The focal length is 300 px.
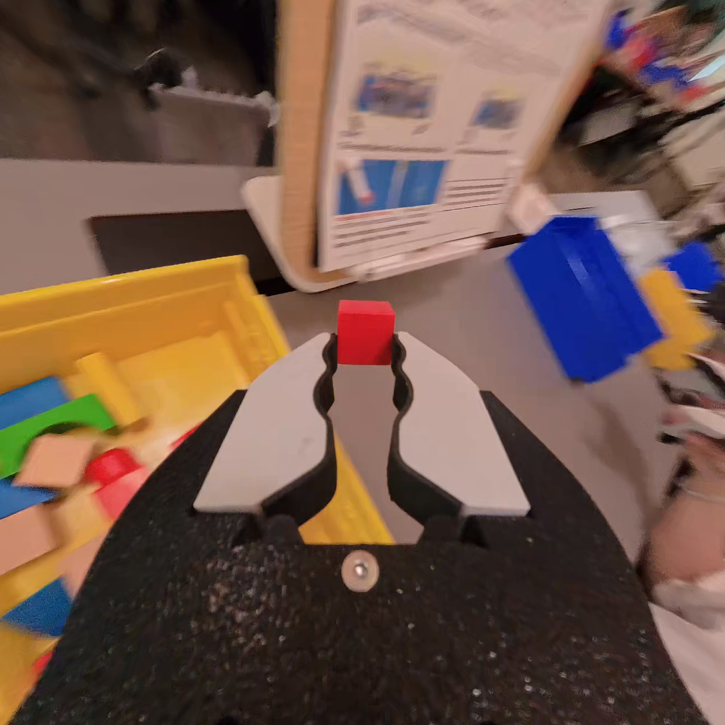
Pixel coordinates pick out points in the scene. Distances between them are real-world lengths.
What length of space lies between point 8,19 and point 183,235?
163.4 centimetres

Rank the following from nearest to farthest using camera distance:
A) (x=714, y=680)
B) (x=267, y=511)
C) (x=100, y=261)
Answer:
1. (x=267, y=511)
2. (x=100, y=261)
3. (x=714, y=680)

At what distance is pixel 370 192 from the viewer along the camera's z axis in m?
0.238

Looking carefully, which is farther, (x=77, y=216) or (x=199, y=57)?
(x=199, y=57)

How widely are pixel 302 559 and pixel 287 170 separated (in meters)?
0.215

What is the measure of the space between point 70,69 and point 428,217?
1.634 meters

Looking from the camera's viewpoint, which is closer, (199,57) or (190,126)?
(190,126)

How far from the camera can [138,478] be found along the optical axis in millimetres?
215

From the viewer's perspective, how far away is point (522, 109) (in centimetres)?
29.0

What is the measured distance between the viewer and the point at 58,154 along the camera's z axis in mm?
976

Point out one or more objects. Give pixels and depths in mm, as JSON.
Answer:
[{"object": "green arch", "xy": [51, 427], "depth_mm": 208}, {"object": "red cube", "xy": [365, 333], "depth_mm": 132}, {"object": "red cylinder", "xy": [111, 467], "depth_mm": 211}, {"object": "yellow box", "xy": [129, 301], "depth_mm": 206}]

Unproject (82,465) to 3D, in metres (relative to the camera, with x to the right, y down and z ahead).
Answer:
(-0.189, 0.069, 0.205)

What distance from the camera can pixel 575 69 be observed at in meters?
0.302

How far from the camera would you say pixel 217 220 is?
1.130 feet

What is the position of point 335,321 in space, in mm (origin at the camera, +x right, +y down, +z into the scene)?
(-34, -51, 375)

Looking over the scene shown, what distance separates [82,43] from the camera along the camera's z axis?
1.140 metres

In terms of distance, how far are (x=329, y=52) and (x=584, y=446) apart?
0.625m

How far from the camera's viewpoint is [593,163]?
3.549m
